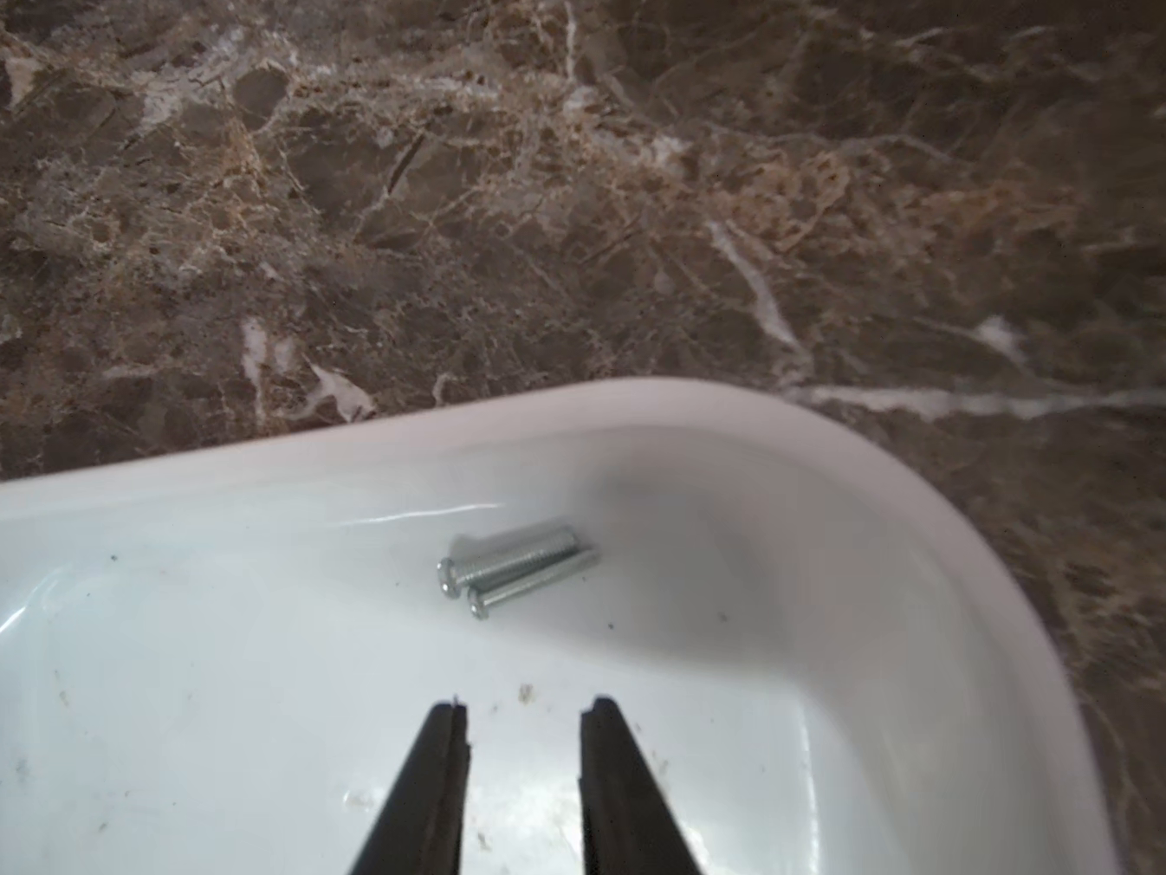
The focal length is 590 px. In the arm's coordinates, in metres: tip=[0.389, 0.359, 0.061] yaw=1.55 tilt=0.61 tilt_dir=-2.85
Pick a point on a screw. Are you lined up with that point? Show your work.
Screw: pixel (482, 596)
Spot straight below the gripper: (556, 656)
Gap right in the image ≈ -0.018 m
Gap up in the image ≈ 0.013 m
Image right, in the arm's axes = (cos(yaw), sin(yaw)) = (cos(1.55), sin(1.55)) = (0.021, 1.000)
Image up, in the arm's axes = (-sin(yaw), cos(yaw)) = (-1.000, 0.021)
Move = gap right × image right + gap up × image up = -0.018 × (0.021, 1.000) + 0.013 × (-1.000, 0.021) = (-0.013, -0.018) m
Goal = tip + move = (0.389, 0.359) + (-0.013, -0.018) = (0.376, 0.341) m
Length of the move = √((-0.013)² + (-0.018)²) = 0.022 m
Lined up (within 0.02 m)? 0.022 ≥ 0.02, so no
